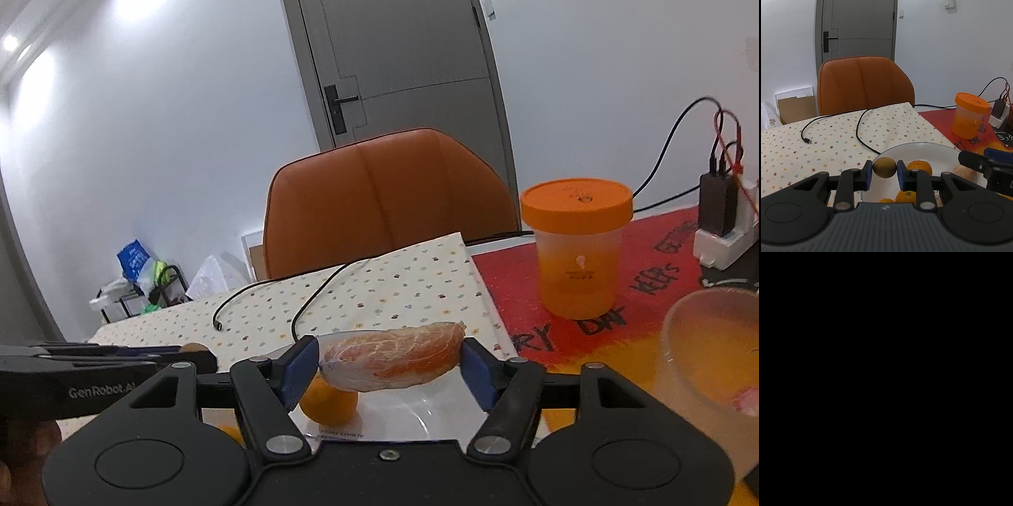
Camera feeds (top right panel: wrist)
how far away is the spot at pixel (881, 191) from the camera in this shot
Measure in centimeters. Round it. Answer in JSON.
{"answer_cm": 20}
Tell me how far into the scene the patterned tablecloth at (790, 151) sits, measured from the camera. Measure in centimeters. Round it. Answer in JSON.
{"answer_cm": 27}
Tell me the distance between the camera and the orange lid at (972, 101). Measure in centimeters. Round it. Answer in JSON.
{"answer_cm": 32}
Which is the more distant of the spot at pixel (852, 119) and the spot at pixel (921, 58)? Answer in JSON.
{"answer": "spot at pixel (921, 58)"}
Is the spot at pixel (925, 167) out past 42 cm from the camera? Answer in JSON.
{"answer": false}
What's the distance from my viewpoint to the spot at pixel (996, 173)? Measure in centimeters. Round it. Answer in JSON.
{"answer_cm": 9}
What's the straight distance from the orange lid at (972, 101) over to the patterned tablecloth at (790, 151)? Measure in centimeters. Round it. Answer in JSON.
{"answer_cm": 46}
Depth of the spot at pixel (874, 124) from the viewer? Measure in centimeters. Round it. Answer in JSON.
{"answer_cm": 39}
